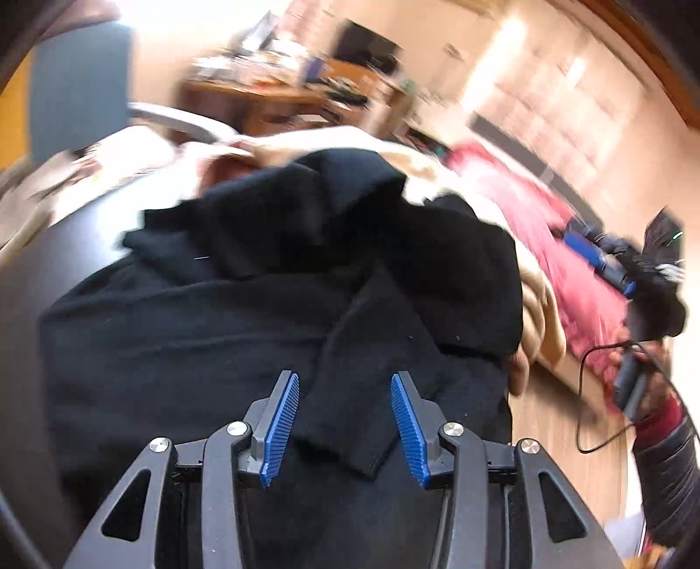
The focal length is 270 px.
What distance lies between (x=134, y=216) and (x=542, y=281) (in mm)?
472

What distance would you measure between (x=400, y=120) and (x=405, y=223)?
2.638 m

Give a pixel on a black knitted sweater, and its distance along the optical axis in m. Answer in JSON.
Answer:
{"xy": [263, 315], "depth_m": 0.179}

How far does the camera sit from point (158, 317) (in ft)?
0.499

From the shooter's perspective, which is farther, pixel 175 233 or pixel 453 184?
pixel 453 184

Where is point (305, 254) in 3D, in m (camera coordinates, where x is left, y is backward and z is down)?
(0.030, -0.198, -0.037)

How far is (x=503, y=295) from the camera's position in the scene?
0.199 metres

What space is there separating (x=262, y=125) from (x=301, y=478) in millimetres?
1146

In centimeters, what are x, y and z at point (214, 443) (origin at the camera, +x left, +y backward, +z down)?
(3.8, -6.4, 4.1)

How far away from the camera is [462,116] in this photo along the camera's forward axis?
6.333ft

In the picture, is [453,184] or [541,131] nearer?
[453,184]

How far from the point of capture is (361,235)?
20.4cm

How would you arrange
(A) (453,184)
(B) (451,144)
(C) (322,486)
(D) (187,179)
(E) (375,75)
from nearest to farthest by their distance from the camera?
(C) (322,486)
(D) (187,179)
(A) (453,184)
(E) (375,75)
(B) (451,144)

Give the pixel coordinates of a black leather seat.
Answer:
(88, 228)

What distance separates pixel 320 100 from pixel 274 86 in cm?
25.3

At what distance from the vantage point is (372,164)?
183 mm

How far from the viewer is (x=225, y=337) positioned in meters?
0.161

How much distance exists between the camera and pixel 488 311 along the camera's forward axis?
0.646 ft

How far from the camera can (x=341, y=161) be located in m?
0.187
